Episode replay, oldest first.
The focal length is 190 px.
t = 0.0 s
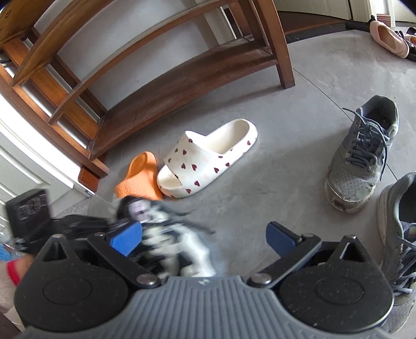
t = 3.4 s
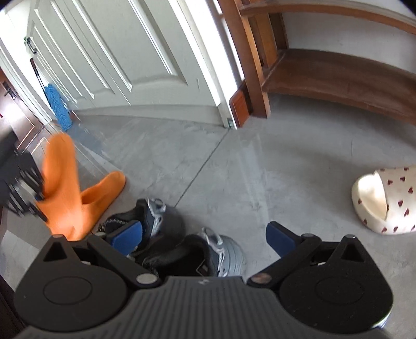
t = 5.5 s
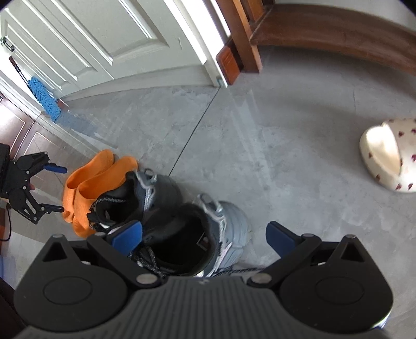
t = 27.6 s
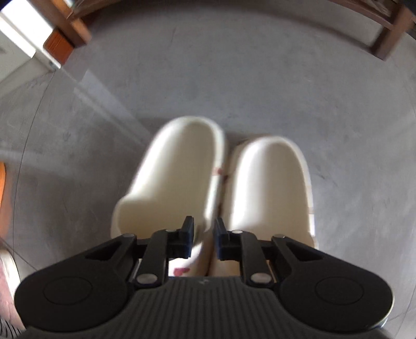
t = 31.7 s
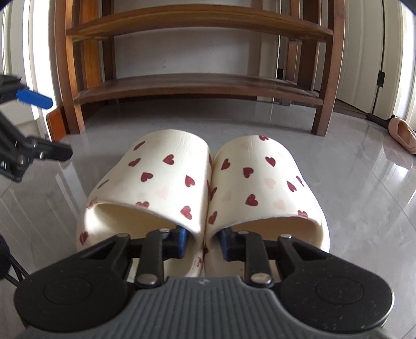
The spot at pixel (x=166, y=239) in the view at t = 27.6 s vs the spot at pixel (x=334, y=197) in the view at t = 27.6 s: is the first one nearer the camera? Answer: yes
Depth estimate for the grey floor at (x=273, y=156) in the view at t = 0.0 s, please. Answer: 14.5 inches
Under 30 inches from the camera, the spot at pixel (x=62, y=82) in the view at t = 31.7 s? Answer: yes
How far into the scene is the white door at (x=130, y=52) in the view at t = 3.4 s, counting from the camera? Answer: 16.0 inches
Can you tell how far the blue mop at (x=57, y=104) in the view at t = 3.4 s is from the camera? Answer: 42.2 inches
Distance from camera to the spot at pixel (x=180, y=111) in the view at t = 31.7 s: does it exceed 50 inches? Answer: no
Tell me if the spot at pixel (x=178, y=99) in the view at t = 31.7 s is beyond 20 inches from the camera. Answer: yes
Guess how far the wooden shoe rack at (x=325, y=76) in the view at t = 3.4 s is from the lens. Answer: 13.9 inches
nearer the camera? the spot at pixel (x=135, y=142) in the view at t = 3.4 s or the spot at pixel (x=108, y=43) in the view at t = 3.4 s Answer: the spot at pixel (x=108, y=43) in the view at t = 3.4 s
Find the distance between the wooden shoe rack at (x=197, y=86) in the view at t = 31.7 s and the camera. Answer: 16.1 inches
